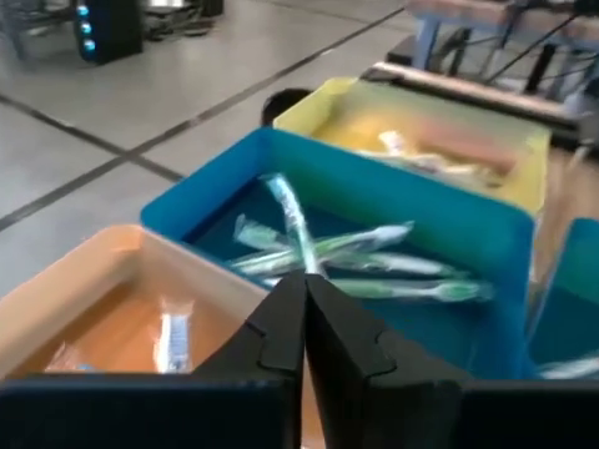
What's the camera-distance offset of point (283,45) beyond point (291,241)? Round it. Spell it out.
three hundred forty-five centimetres

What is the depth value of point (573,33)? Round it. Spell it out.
one hundred thirty-two centimetres

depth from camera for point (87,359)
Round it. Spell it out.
twenty-six centimetres

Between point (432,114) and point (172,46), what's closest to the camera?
point (432,114)

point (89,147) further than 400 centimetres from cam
no

